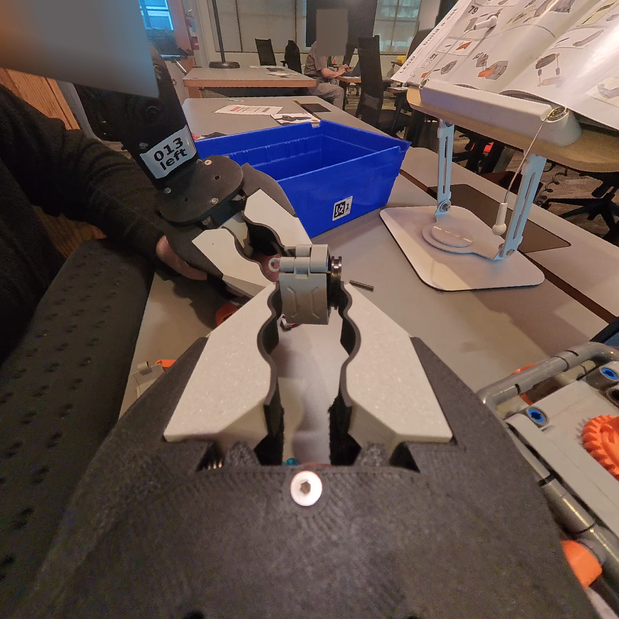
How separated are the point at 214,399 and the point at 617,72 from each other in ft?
1.11

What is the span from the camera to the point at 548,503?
0.08 meters

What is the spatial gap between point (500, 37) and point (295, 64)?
4.42m

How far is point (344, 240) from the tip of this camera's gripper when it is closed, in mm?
269

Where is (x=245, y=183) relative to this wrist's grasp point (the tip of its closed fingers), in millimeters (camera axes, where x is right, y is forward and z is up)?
(-51, 54, 86)

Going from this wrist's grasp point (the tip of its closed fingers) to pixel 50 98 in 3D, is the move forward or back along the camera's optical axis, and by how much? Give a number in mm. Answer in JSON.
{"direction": "forward", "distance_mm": 348}

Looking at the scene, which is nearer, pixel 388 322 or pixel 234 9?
pixel 388 322

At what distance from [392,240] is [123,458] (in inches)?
16.20

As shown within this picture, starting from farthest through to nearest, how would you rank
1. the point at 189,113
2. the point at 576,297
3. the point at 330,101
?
the point at 330,101, the point at 189,113, the point at 576,297

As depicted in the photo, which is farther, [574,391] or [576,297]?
[576,297]

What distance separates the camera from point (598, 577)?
72mm

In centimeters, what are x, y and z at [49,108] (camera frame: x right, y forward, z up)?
(-49.7, 49.7, 38.5)

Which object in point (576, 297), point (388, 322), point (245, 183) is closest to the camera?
point (388, 322)

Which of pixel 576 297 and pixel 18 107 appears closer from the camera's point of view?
pixel 18 107

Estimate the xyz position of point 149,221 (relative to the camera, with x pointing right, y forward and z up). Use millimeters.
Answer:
(-182, 295, 100)

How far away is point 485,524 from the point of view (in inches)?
1.78

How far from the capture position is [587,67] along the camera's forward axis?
0.658 feet

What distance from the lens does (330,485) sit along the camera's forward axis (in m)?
0.05

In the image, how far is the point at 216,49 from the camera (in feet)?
15.21

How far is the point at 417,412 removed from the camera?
0.223 feet

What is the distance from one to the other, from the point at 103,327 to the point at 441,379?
292mm

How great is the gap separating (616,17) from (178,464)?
401 millimetres

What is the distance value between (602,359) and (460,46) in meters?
0.42

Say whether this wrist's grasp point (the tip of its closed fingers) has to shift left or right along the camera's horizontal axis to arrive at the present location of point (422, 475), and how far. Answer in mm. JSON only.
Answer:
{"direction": "right", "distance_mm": 22}

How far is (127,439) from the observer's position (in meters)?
0.06

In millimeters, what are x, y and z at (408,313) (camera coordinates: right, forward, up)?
(113, 296, -5)

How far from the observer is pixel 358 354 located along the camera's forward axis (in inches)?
3.39
